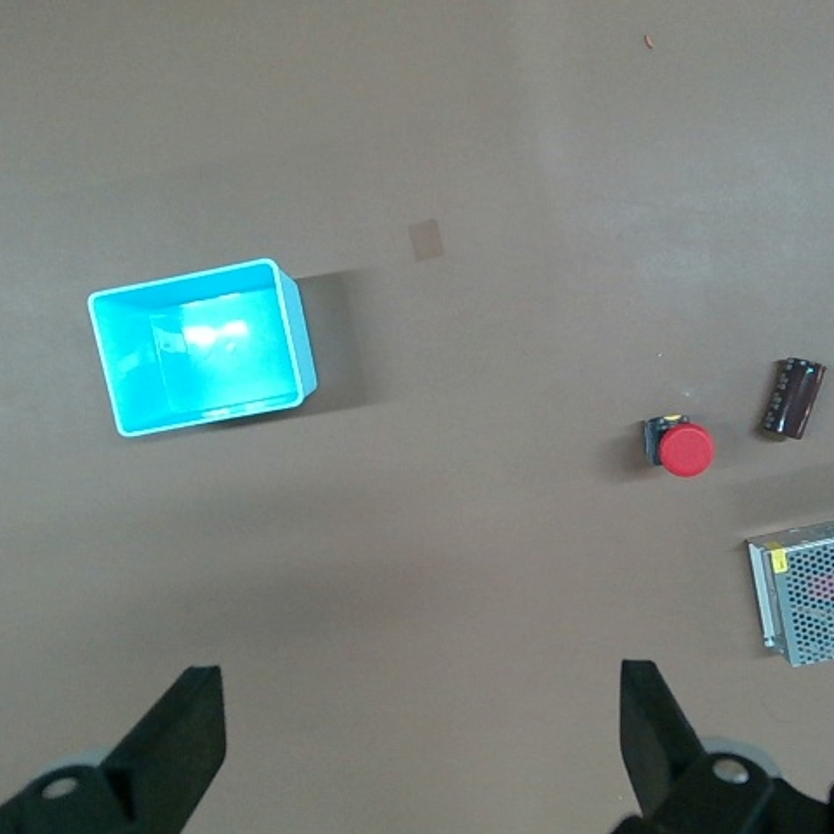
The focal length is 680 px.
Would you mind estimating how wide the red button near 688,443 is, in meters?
0.037 m
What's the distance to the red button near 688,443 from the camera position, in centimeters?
47.4 cm
